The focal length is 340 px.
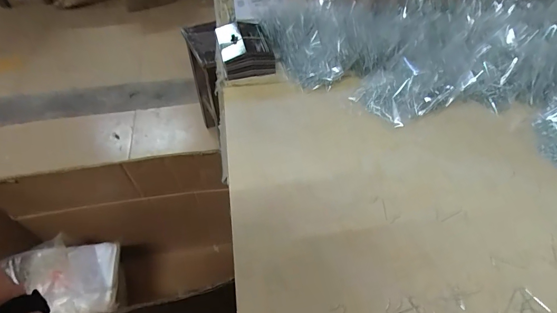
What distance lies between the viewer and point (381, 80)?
0.502 meters

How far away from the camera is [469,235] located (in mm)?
362

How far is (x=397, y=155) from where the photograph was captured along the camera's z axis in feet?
1.427

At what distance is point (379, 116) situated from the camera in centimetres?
47.9

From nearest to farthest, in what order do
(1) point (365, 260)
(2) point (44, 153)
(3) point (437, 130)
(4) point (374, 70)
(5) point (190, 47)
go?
(1) point (365, 260) < (3) point (437, 130) < (4) point (374, 70) < (5) point (190, 47) < (2) point (44, 153)

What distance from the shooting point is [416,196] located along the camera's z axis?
0.394 meters

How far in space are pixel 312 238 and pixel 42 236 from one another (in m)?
0.840

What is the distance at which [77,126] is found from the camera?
1.507 m

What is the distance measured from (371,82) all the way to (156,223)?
712mm

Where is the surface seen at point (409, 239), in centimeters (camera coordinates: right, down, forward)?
(13.7, 8.7, 36.0)

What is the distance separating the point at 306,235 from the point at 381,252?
0.078 meters

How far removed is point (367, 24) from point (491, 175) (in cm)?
28.1

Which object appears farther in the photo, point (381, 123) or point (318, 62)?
point (318, 62)

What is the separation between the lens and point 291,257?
0.348 m

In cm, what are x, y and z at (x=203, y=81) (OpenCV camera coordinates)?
(-26.8, -26.6, 122.6)

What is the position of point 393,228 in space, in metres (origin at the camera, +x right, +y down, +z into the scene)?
(0.123, 0.077, 0.369)

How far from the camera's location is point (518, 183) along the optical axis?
40.4cm

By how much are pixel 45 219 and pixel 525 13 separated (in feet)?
3.661

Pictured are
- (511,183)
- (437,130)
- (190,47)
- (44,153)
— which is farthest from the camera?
(44,153)

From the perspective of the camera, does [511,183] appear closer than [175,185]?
Yes

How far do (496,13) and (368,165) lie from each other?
0.385 metres

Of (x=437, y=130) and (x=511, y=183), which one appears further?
(x=437, y=130)

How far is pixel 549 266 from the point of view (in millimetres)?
339
